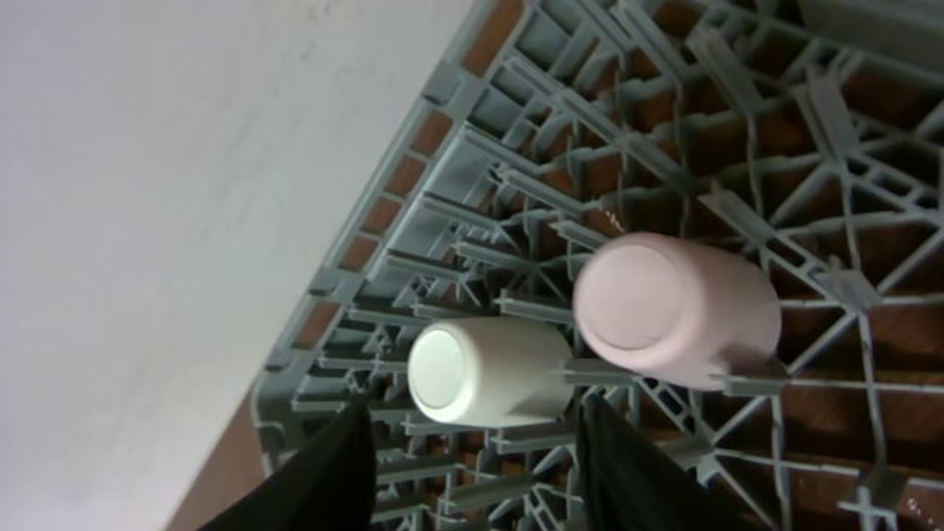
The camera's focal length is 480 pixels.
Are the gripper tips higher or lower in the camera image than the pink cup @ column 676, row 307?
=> Lower.
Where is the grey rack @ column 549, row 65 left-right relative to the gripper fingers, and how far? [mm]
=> 61 mm to the right.
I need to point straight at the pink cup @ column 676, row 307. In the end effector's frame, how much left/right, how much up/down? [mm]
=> 81 mm to the right, 22 mm down.
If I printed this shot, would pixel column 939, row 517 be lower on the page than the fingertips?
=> Yep.
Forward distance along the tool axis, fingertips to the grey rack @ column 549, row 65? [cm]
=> 33.1 cm.
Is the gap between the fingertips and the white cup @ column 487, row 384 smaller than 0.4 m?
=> Yep.
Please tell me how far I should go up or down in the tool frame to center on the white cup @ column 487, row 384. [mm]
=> 93 mm down.
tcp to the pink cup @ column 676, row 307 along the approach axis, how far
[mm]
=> 92 mm.
